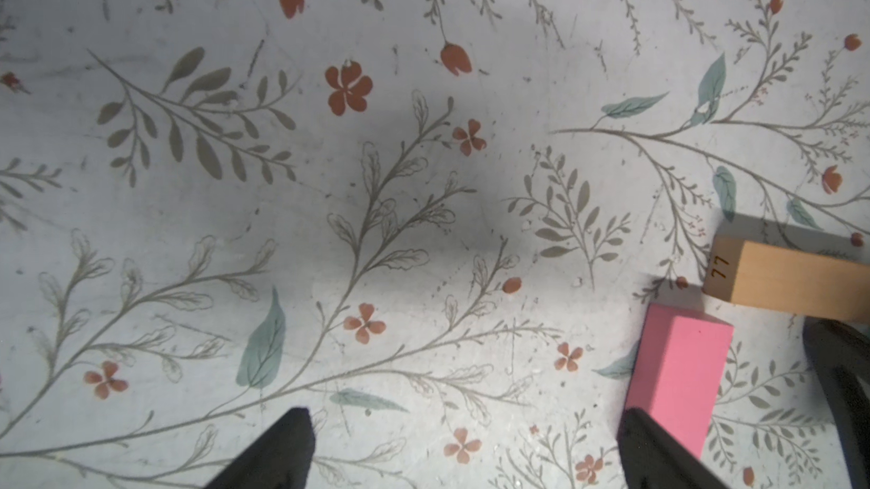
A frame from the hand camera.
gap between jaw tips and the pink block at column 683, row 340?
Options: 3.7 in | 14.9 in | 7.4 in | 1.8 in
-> 3.7 in
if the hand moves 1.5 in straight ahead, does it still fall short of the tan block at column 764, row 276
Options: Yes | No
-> Yes
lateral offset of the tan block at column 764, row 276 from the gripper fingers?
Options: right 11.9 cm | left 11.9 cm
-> right 11.9 cm
